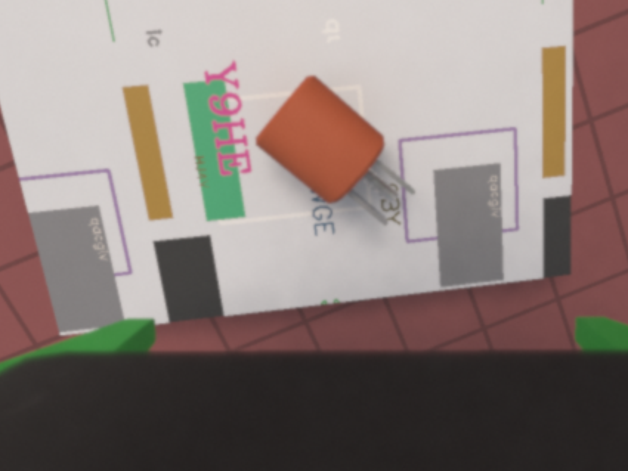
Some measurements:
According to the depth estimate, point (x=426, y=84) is 6.4 in from the camera.
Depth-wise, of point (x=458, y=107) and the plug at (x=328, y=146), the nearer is the plug at (x=328, y=146).
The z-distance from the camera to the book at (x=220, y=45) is 6.3 in.
